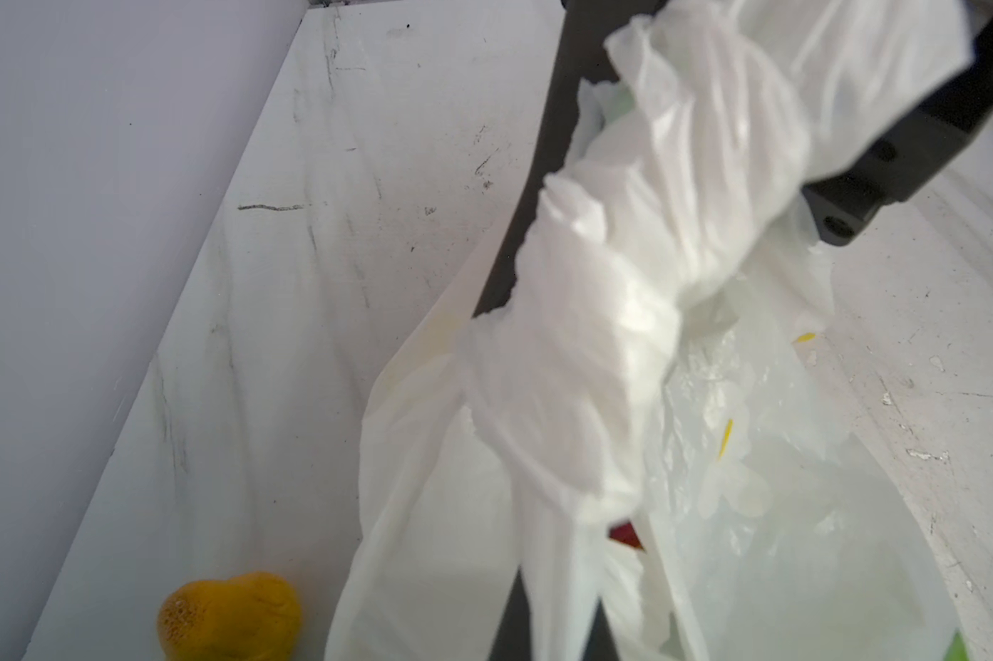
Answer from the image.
1. Give the distance from the end effector fingertips to the yellow fruit at (229, 624).
26 cm
